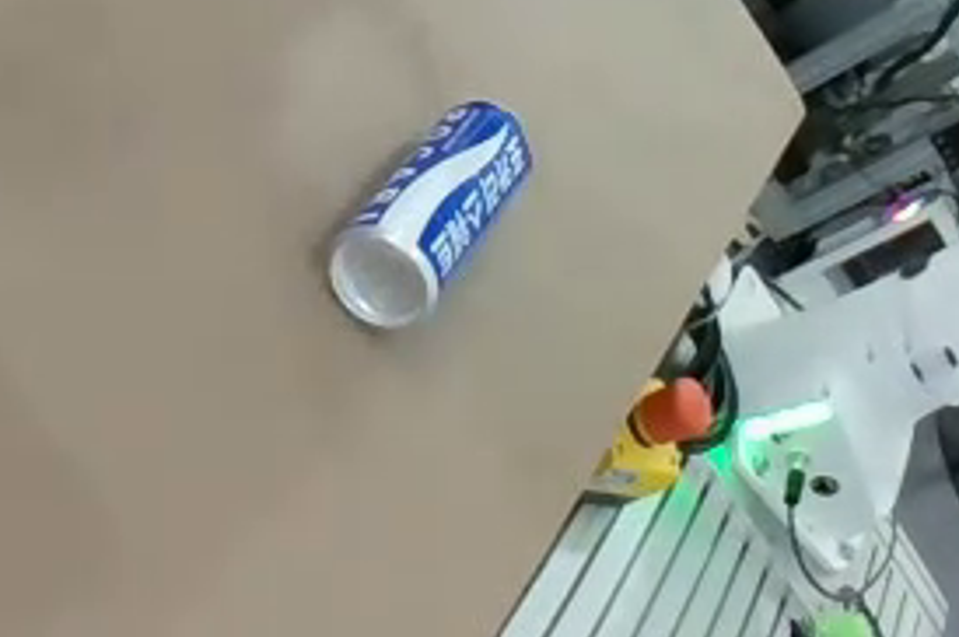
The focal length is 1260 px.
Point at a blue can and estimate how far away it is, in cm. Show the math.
Pixel: (432, 211)
Edge pixels: (391, 179), (470, 247)
Size in the image = √((470 − 391)² + (247 − 179)²) = 104 px
Actual size ≈ 4.6 cm
Distance from the camera = focal length × actual size ÷ size in the image = 1260 × 4.6 ÷ 104 = 55.7 cm
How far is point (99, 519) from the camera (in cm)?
42.6
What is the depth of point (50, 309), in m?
0.439
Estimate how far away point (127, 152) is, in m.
0.487
